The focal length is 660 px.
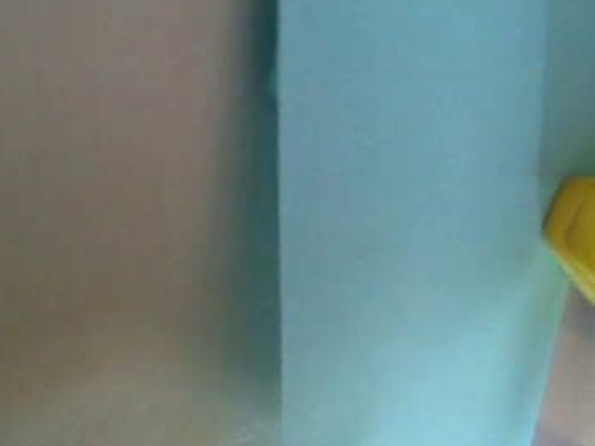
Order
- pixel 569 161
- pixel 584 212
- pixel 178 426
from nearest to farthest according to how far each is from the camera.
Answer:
pixel 178 426
pixel 584 212
pixel 569 161

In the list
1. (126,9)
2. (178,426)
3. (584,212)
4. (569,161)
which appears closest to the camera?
(126,9)

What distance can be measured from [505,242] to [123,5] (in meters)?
0.086

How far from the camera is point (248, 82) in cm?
7.5

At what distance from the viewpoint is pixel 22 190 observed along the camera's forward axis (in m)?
0.063

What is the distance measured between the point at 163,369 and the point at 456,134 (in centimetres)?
5.6

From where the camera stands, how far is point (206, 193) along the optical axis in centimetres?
7.7

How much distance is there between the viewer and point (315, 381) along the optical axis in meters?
0.099

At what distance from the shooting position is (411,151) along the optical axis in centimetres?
9.7

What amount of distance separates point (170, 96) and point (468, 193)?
5.9cm

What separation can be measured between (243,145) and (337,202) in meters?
0.018

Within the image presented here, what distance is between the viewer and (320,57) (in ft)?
0.262

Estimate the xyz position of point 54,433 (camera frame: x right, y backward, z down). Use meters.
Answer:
(-0.027, -0.074, 0.023)

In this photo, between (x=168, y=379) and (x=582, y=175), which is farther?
(x=582, y=175)

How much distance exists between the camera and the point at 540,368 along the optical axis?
158mm

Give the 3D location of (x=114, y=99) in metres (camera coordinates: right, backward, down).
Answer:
(-0.018, -0.066, -0.012)

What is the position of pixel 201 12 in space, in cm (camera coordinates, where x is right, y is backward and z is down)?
(-1.0, -6.9, -2.1)

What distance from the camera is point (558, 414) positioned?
17.9 centimetres

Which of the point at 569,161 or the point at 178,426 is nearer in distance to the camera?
the point at 178,426

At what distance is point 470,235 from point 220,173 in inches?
2.18

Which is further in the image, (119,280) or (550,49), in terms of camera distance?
(550,49)

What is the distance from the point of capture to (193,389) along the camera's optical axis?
0.086m
